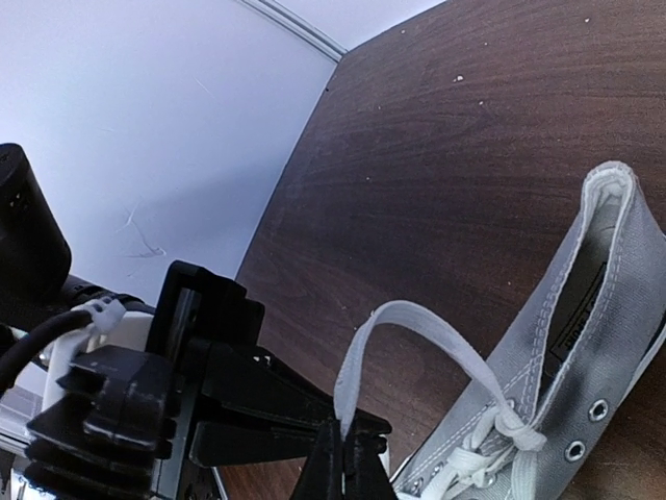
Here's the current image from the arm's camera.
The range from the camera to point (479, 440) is 11 centimetres.
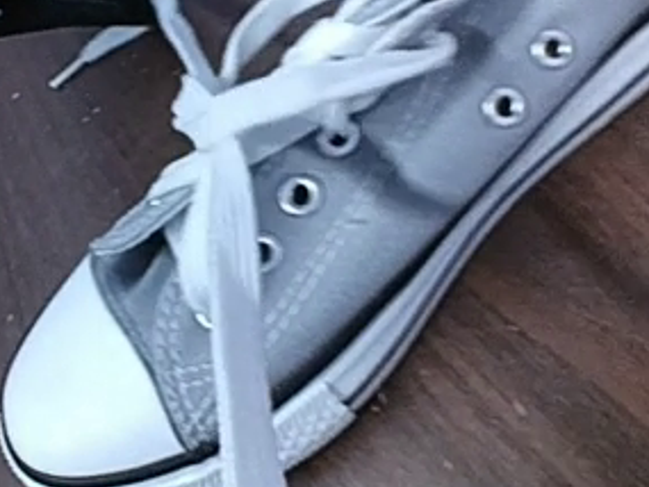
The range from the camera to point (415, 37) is 16 centimetres.
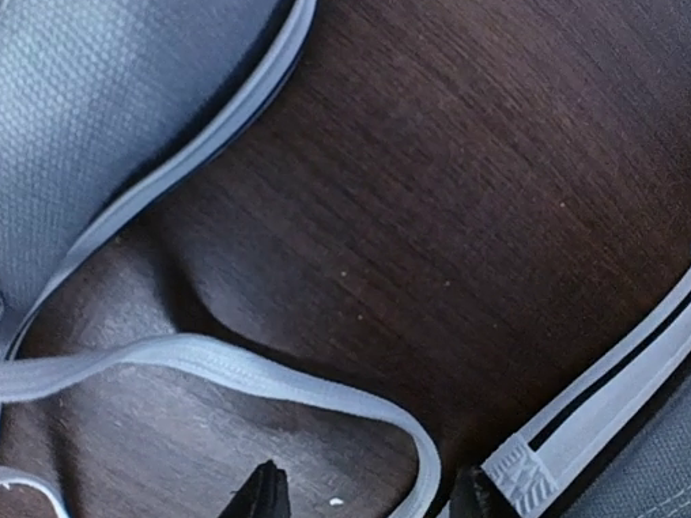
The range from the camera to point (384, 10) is 9 centimetres.
